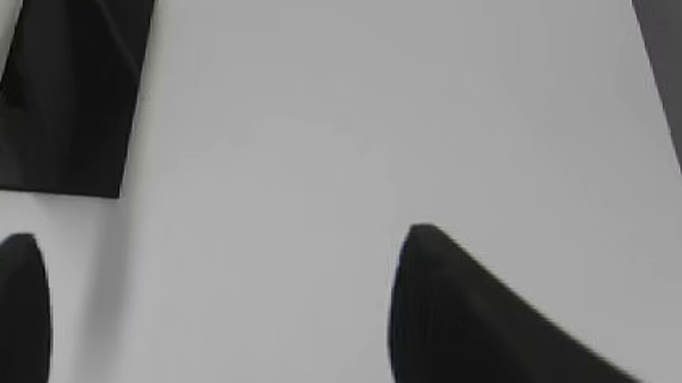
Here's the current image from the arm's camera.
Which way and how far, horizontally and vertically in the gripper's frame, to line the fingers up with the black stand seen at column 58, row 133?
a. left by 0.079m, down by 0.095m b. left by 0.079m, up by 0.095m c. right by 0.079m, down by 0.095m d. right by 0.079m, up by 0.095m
a
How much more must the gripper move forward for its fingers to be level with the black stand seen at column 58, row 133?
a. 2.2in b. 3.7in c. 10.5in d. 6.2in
c
